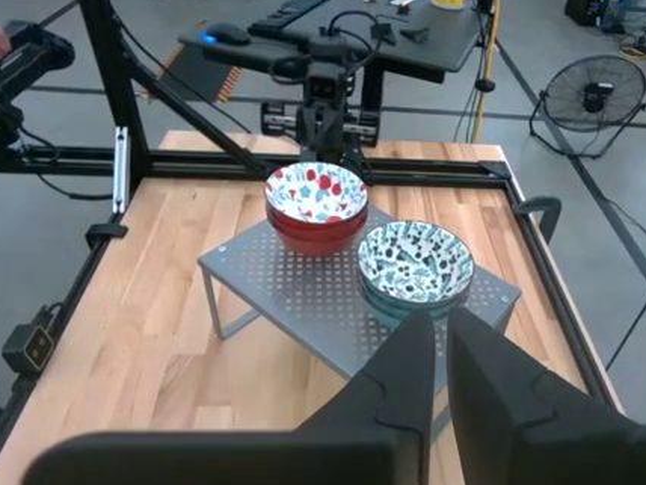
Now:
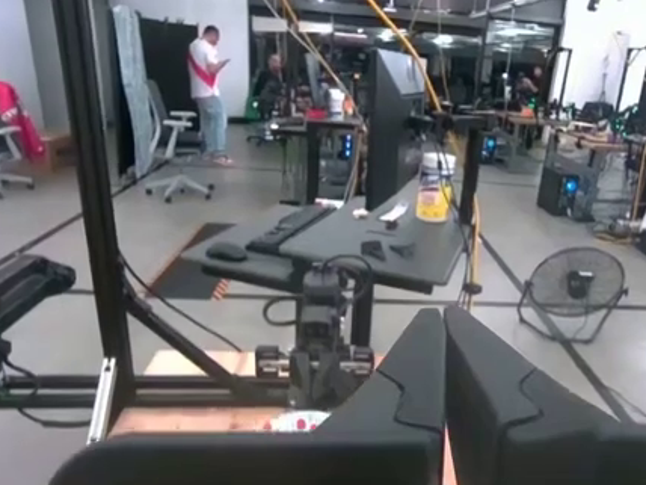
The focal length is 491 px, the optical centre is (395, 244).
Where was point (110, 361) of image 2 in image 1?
[123, 130]
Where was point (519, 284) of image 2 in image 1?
[533, 96]
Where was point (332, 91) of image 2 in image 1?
out of view
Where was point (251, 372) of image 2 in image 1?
[261, 148]
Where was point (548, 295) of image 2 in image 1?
[562, 107]
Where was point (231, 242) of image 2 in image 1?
[232, 24]
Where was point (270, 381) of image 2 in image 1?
[281, 158]
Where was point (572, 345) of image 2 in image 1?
[580, 160]
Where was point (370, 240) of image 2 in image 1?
[380, 24]
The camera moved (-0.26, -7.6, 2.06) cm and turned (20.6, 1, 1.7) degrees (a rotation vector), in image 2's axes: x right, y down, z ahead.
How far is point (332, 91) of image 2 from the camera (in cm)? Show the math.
Match in image 1: out of view, so can't triangulate
Estimated depth ~ 403.6 cm
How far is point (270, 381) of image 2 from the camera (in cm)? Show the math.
Match in image 1: (281, 158)
Lens distortion: small
Corrected for the turn = (281, 158) rotated by (-20.6, -1, -1.7) degrees = (272, 340)
Shift in y = 340 - 381 = -41 px
Pixels from centre = 340 - 244 = 96 px
Depth = (focal length * move down - pixels from centre * move ahead) / shift = (491 * (-7.6) - 96 * 2.06) / (-41) = (-3731.6 - 197.76) / (-41) = -3929.36 / (-41) = 95.8 cm
